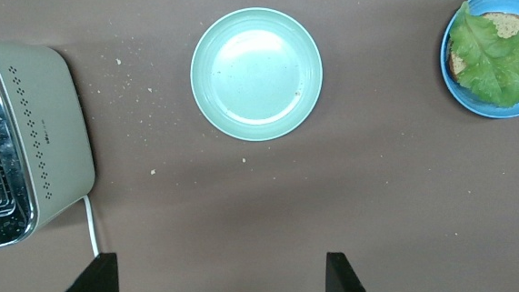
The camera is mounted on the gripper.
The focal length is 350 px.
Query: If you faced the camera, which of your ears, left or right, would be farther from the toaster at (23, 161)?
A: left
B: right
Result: A
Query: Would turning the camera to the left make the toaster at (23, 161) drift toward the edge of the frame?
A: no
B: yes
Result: A
